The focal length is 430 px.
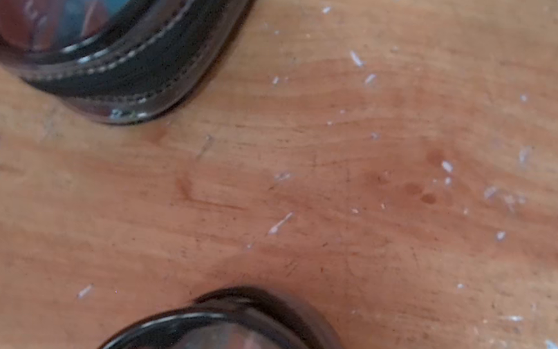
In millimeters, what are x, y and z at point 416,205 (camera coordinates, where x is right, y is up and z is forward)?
(40, -9, 123)

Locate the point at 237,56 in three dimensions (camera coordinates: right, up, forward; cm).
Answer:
(-1.2, 3.4, 14.6)

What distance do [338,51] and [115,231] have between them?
8.8cm

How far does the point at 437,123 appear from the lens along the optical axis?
0.126 meters

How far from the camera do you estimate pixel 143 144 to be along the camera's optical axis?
0.147 m

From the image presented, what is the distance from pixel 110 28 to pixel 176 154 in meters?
0.041

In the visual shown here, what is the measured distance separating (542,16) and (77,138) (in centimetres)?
14.9

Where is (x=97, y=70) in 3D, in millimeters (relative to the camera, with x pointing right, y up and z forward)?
(-46, 24, 121)

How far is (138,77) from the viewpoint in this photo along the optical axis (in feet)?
0.419

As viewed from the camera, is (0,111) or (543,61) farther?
(0,111)

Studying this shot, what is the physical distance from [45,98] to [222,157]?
2.62 inches

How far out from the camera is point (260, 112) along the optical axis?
0.460 feet

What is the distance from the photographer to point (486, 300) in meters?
0.112

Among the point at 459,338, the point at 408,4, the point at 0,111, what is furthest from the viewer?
the point at 0,111

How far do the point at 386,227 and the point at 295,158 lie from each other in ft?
0.111

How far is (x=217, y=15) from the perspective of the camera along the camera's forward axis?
13.3 cm

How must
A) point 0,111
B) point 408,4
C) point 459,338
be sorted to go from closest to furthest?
point 459,338 < point 408,4 < point 0,111

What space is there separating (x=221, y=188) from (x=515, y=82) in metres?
0.093

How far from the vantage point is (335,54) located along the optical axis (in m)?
0.139

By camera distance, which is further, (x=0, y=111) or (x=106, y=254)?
(x=0, y=111)

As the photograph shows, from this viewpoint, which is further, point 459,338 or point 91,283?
point 91,283

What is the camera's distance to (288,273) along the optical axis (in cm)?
12.7

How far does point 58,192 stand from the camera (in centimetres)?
15.2
